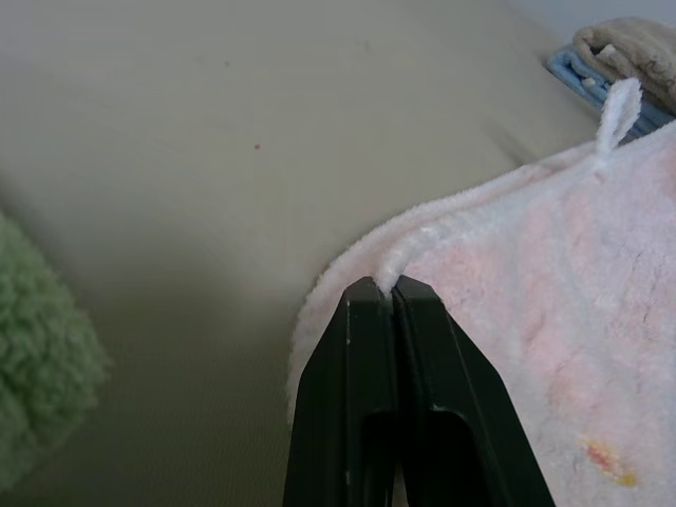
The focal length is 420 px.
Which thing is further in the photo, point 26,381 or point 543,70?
point 543,70

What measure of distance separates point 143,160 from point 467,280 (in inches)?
4.21

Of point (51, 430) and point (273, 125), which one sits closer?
point (51, 430)

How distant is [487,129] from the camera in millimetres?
258

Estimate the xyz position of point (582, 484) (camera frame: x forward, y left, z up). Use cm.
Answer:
(10.4, -6.2, -5.8)

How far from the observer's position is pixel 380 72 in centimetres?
24.4

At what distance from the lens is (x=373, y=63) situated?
247 mm

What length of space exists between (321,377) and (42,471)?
5.1cm

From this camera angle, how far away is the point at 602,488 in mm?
106

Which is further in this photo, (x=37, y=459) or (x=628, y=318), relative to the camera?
(x=628, y=318)

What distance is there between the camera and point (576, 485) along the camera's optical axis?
4.04 inches

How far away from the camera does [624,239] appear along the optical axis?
18.6 cm

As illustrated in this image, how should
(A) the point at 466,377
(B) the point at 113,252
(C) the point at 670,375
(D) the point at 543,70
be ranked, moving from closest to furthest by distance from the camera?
(A) the point at 466,377 < (B) the point at 113,252 < (C) the point at 670,375 < (D) the point at 543,70

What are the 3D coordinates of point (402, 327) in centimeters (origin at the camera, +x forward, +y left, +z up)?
(7.2, -1.1, -1.3)

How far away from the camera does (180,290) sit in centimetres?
10.9

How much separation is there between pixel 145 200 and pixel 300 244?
0.157ft

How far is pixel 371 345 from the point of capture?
0.224 ft

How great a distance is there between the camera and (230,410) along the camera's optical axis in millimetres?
95

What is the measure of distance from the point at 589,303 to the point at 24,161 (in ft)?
0.623

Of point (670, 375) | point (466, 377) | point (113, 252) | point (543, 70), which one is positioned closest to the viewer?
point (466, 377)

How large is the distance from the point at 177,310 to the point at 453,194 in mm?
126

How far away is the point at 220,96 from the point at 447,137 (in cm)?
12.2

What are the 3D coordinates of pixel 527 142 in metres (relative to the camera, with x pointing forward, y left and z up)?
(0.275, -0.126, 0.076)
